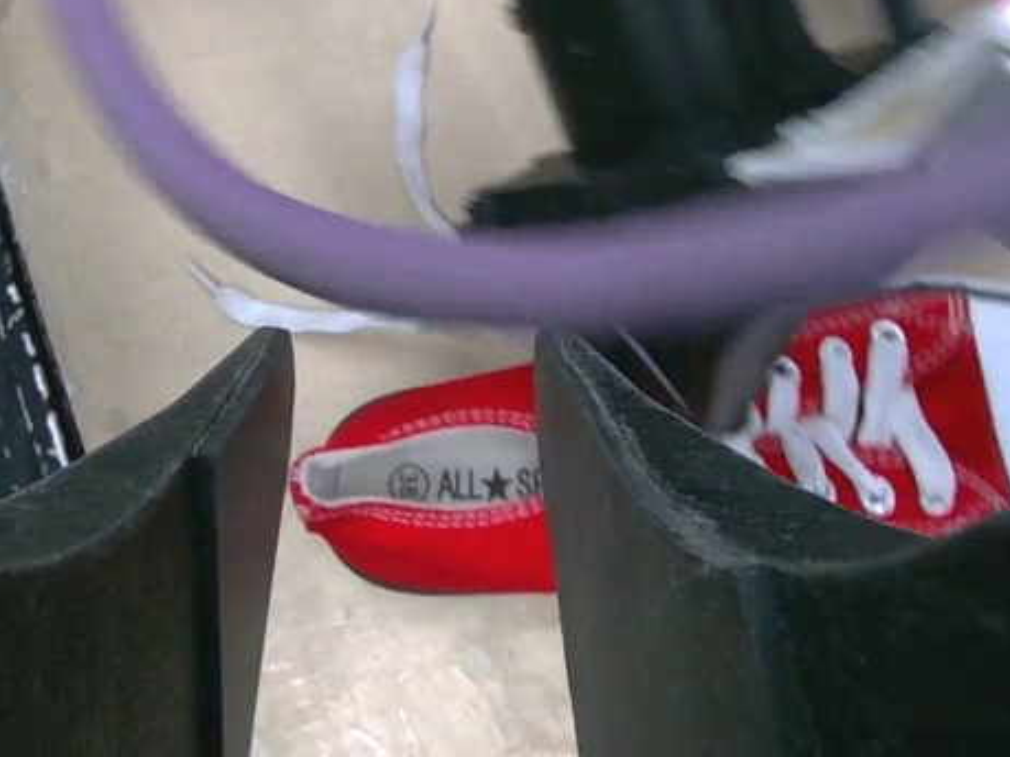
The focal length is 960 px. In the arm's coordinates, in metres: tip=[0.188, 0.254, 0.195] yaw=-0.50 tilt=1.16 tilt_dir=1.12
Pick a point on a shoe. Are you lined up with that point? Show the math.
Shoe: at (956, 406)
Where the gripper would land if lowered straight down: (469, 414)
Offset right in the picture ≈ 0.139 m
Offset up in the picture ≈ 0.001 m
Picture right, in the arm's axes = (cos(yaw), sin(yaw)) = (cos(-0.50), sin(-0.50)) = (0.878, -0.479)
Picture up, in the arm's axes = (-sin(yaw), cos(yaw)) = (0.479, 0.878)
Move = offset right · picture right + offset up · picture up = 0.139 · (0.878, -0.479) + 0.001 · (0.479, 0.878) = (0.123, -0.066) m
New position = tip + move = (0.188, 0.254) + (0.123, -0.066) = (0.311, 0.188) m
Length of the move = √(0.123² + (-0.066)²) = 0.140 m
Lined up (within 0.02 m)? 0.140 ≥ 0.02, so no
